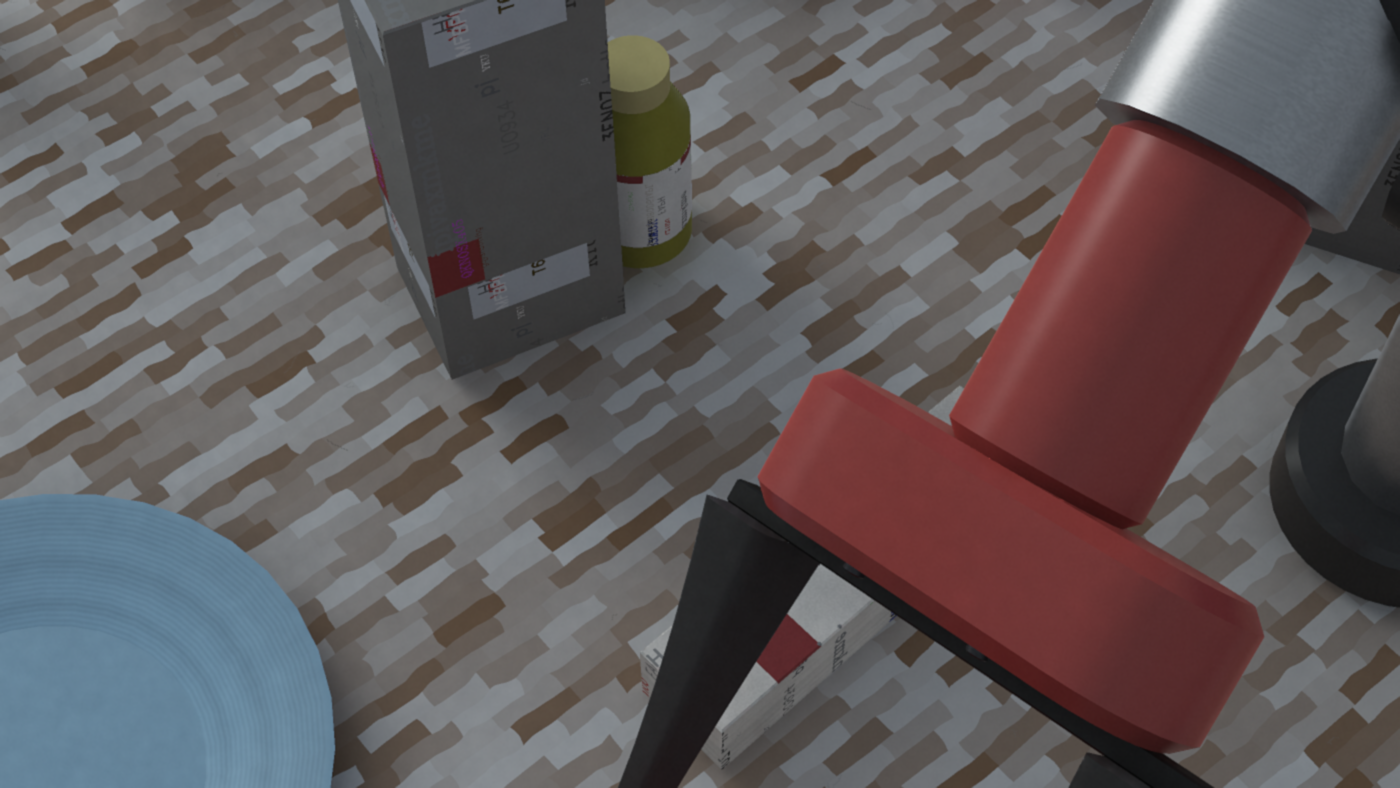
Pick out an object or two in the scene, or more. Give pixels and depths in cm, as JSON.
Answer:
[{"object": "bottle", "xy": [650, 153], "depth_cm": 80.5}]

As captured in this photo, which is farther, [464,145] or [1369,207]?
[1369,207]

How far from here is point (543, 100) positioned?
72.3 centimetres

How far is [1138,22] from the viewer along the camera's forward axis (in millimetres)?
943

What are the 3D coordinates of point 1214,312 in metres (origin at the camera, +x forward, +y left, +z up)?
(0.397, -0.102, 0.016)

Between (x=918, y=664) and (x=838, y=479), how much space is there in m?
0.36

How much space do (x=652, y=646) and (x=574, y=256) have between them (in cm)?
16.9

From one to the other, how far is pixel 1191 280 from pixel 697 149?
20.65 inches

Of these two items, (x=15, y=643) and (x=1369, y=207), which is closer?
(x=15, y=643)

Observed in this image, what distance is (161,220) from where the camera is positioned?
88.2cm

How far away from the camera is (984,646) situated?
0.39 meters

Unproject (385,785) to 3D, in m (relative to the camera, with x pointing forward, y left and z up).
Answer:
(0.735, 0.115, -0.144)

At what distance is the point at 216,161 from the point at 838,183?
0.28m

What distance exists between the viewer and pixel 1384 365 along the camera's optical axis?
72.0 cm

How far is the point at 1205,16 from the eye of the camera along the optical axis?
1.290ft

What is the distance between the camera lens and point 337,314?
85.3 centimetres

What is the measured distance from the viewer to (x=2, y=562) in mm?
773

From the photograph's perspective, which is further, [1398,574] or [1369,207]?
[1369,207]
